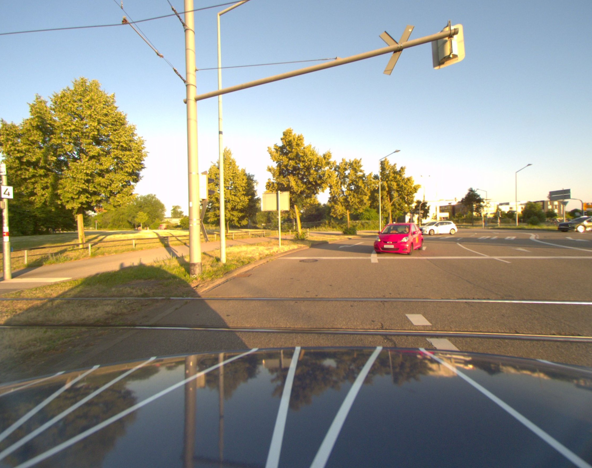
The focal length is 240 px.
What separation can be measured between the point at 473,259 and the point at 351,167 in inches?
826

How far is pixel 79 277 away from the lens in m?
8.31

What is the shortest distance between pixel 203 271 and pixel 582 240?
2215 cm

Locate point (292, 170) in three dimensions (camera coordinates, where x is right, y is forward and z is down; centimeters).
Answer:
(-28, 2077, -554)

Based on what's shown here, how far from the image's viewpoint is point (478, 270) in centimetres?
767

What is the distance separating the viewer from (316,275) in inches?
307

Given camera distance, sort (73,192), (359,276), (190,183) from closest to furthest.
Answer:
(190,183)
(359,276)
(73,192)

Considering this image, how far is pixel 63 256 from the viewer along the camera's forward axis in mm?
12571

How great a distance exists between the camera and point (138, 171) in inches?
560

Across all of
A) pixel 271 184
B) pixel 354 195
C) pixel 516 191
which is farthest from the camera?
pixel 516 191

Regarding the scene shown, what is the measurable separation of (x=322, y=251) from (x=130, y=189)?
12.0 metres

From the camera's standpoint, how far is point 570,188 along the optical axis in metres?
27.9

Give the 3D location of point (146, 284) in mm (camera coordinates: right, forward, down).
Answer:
(-4336, 7080, 1469)

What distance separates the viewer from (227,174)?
72.7ft

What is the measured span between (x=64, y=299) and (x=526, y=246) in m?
19.5

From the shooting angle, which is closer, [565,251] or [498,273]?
[498,273]

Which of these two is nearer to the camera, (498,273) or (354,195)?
(498,273)

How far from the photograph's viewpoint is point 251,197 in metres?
23.0

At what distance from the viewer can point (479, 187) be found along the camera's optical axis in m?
63.2

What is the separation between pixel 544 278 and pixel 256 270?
8.52 meters

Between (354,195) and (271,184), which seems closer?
(271,184)

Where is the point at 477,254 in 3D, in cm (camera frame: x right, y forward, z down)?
(821, 1084, 92)

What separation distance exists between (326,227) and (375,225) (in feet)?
39.8
